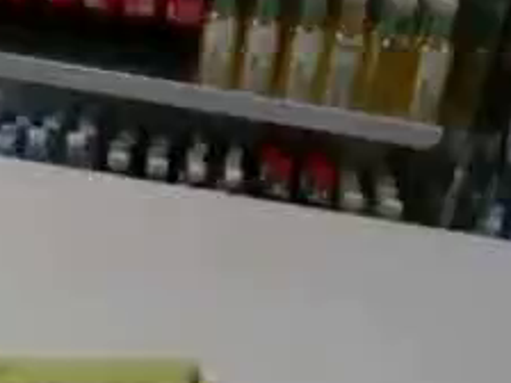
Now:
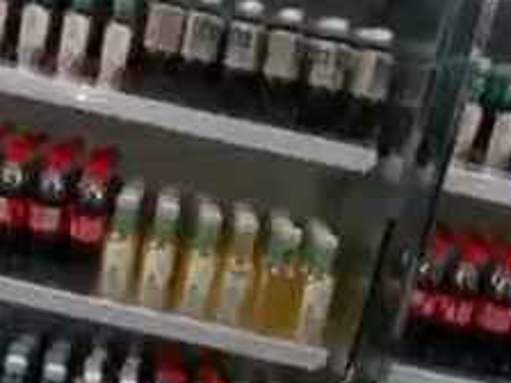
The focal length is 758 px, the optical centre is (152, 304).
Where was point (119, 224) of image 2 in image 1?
[218, 2]
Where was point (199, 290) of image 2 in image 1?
[305, 70]
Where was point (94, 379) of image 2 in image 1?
[198, 171]
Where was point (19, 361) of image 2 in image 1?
[121, 156]
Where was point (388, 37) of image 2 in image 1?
out of view
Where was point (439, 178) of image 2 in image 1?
out of view
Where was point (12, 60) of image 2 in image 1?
out of view
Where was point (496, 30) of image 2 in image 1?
out of view
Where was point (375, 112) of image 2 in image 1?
out of view
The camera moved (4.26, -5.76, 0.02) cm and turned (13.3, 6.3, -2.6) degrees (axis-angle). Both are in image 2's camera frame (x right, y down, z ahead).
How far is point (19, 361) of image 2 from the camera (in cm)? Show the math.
Match in image 1: (121, 156)
Lens distortion: small
Without the rotation = (121, 156) rotated by (-13.3, -6.3, 2.6) degrees = (41, 330)
Disparity in y = 330 - 361 = -31 px
Pixels from centre = 330 - 304 = 26 px
Depth = (focal length * move down - pixels from centre * move ahead) / disparity = (758 * (-5.76) - 26 * 0.02) / (-31) = (-4366.08 - 0.52) / (-31) = -4366.6 / (-31) = 140.9 cm
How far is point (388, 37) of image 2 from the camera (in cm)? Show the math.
Match in image 1: out of view, so can't triangulate
Estimated depth ~ 128.4 cm
